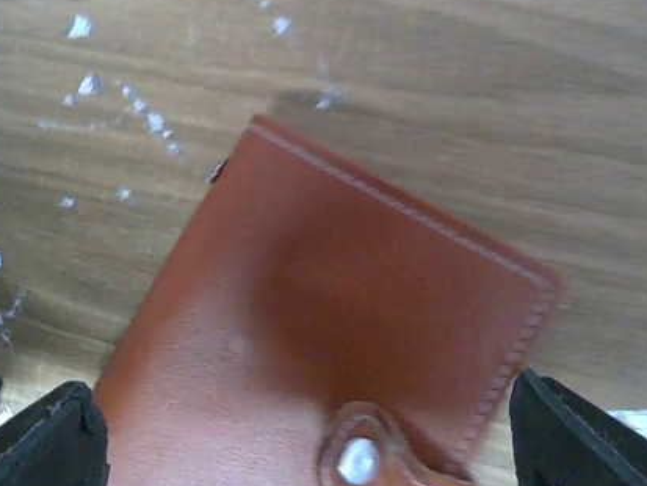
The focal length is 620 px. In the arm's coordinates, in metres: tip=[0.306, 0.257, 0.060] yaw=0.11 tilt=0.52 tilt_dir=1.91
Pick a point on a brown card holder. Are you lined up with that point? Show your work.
Brown card holder: at (320, 355)
Spot straight below the gripper: (330, 367)
Gap right in the image: about -0.002 m
Gap up in the image: about 0.002 m
Image right, in the arm's axes = (cos(yaw), sin(yaw)) = (cos(0.11), sin(0.11)) = (0.994, 0.110)
Image up, in the arm's axes = (-sin(yaw), cos(yaw)) = (-0.110, 0.994)
Move = gap right * image right + gap up * image up = -0.002 * (0.994, 0.110) + 0.002 * (-0.110, 0.994) = (-0.002, 0.002) m
Goal = tip + move = (0.306, 0.257) + (-0.002, 0.002) = (0.304, 0.259) m
Length of the move = sqrt((-0.002)^2 + 0.002^2) = 0.003 m
Lined up (within 0.02 m)? 0.003 < 0.02, so yes
